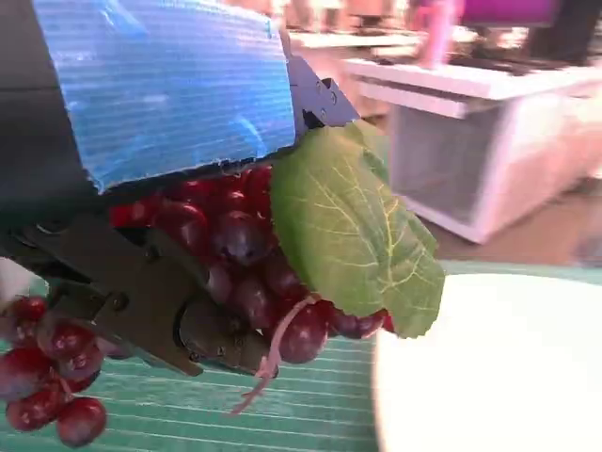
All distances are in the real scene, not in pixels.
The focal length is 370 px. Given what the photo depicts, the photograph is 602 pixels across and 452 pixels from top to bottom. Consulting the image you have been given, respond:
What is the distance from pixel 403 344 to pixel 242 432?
11.5 cm

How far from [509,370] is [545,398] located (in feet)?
0.086

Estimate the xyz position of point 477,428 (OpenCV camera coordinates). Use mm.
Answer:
(111, 125, 228)

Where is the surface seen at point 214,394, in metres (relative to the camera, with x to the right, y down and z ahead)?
(-0.058, 0.113, 0.250)

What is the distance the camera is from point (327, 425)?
9.19 inches

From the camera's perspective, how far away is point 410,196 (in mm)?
1783

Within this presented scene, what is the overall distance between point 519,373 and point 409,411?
0.101 m

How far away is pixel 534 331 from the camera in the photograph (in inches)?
11.15

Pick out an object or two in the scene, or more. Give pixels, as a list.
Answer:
- big green leaf [354,230]
- grapes [241,250]

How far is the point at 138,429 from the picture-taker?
0.227 metres

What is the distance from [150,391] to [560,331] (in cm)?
30.5

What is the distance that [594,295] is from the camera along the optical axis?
275mm

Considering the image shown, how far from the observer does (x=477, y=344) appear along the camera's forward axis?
0.280m

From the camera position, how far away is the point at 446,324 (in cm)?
27.2

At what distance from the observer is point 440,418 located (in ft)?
0.761
